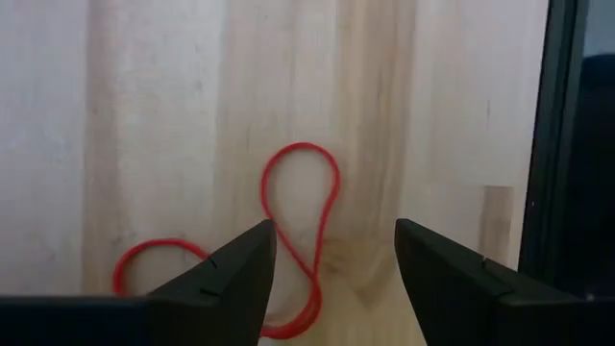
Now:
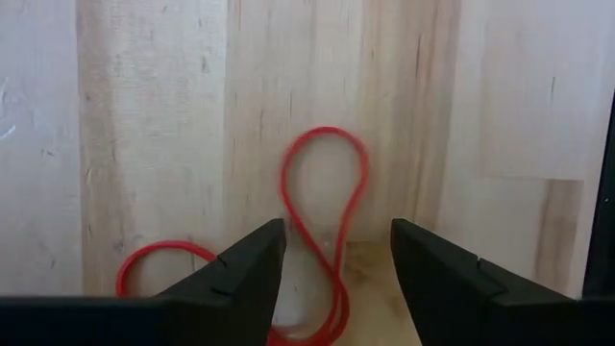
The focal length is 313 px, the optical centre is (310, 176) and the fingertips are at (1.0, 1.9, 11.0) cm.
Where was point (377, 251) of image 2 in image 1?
[346, 247]
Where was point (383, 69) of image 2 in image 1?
[351, 94]
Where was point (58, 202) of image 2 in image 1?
[61, 204]
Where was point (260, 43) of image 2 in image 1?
[249, 68]
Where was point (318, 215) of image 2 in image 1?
[295, 217]
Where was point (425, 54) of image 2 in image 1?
[386, 80]
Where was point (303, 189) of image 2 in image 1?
[281, 195]
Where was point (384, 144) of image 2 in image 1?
[352, 157]
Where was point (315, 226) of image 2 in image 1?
[292, 226]
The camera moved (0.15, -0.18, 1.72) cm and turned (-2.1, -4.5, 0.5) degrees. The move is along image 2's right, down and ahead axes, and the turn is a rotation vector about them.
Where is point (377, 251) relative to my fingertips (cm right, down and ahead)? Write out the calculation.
Match in image 1: (346, 247)
Lens distortion: small, but the point shifts too little to triangulate reliably
Estimated depth ≈ 10.8 cm
Right of the camera = (x − centre x) × depth ÷ focal length = (377 − 310) × 10.8 ÷ 313 = 2.3 cm
Down from the camera = (y − centre y) × depth ÷ focal length = (251 − 176) × 10.8 ÷ 313 = 2.6 cm
From the fingertips = (right, down, depth) − fingertips = (2.3, 2.6, 10.8) − (1.0, 1.9, 11.0) = (1.3, 0.7, -0.2) cm
Would closing now pinch that exact spot? yes
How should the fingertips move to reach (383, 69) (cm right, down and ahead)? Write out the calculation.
Match in image 1: (351, 94)
Lens distortion: small, but the point shifts too little to triangulate reliably
Estimated depth ≈ 10.0 cm
Right of the camera = (x − centre x) × depth ÷ focal length = (383 − 310) × 10.0 ÷ 313 = 2.3 cm
Down from the camera = (y − centre y) × depth ÷ focal length = (69 − 176) × 10.0 ÷ 313 = -3.4 cm
From the fingertips = (right, down, depth) − fingertips = (2.3, -3.4, 10.0) − (1.0, 1.9, 11.0) = (1.3, -5.3, -1.0) cm
Would closing now pinch that exact spot? no
